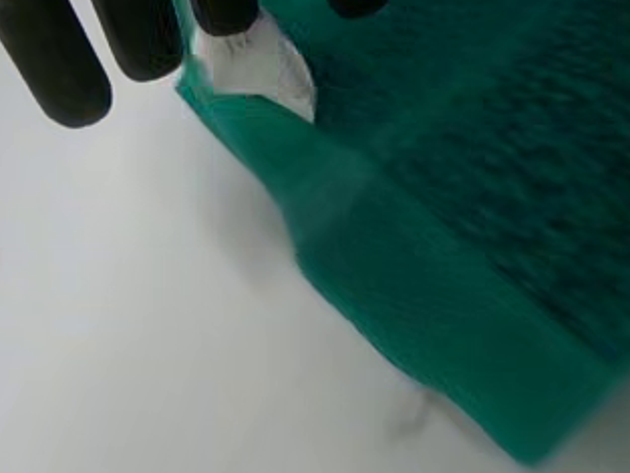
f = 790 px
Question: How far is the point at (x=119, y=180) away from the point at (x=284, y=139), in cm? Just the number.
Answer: 8.5

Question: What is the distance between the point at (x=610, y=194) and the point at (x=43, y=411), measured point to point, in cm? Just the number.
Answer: 19.1

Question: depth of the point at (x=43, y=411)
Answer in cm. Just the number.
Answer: 25.3

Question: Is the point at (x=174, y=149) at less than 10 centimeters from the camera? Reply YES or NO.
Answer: NO.

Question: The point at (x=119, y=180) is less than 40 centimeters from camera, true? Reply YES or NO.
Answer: YES.

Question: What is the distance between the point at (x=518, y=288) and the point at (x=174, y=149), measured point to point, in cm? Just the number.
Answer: 14.5

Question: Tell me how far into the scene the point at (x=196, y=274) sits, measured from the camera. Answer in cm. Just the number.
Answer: 22.2

